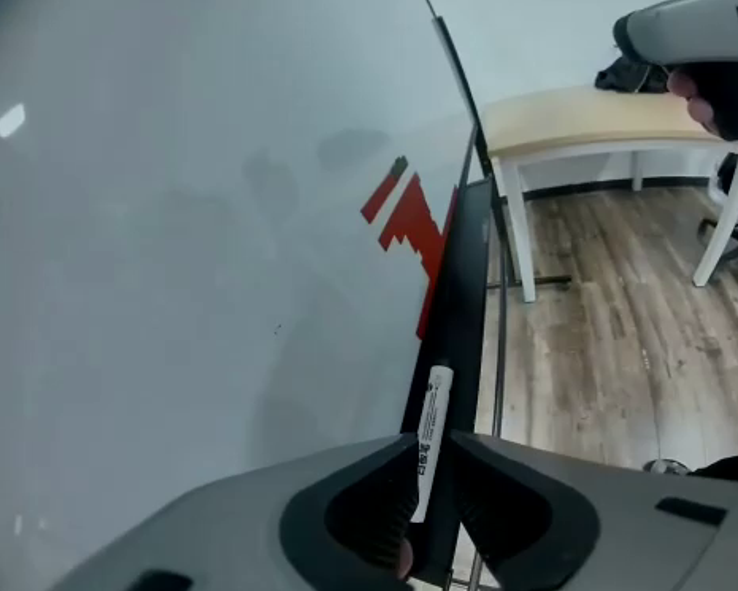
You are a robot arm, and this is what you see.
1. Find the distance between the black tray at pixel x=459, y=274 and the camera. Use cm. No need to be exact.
22
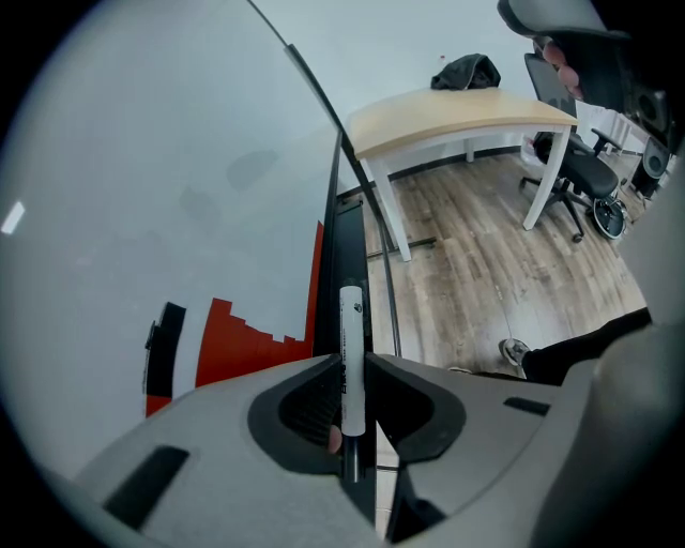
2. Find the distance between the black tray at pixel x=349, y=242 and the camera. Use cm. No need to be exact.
17
